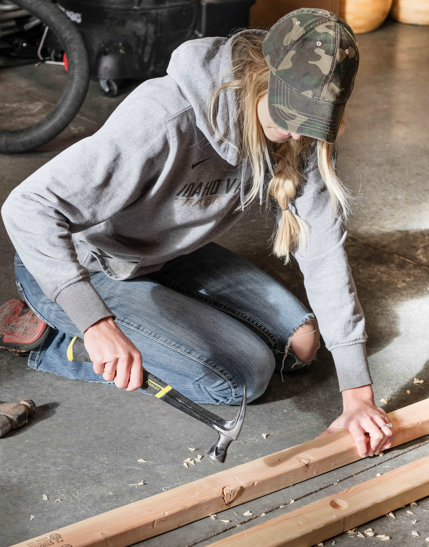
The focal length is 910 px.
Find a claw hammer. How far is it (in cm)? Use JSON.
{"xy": [180, 403], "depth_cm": 156.1}
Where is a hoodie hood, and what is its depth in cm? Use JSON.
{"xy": [204, 82], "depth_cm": 158.9}
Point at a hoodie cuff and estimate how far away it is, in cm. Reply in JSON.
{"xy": [83, 304], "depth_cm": 152.4}
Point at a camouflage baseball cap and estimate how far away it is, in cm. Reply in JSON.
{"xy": [310, 72], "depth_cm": 146.3}
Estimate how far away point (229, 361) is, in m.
1.799
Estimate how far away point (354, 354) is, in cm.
174.7
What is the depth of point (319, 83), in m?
1.465
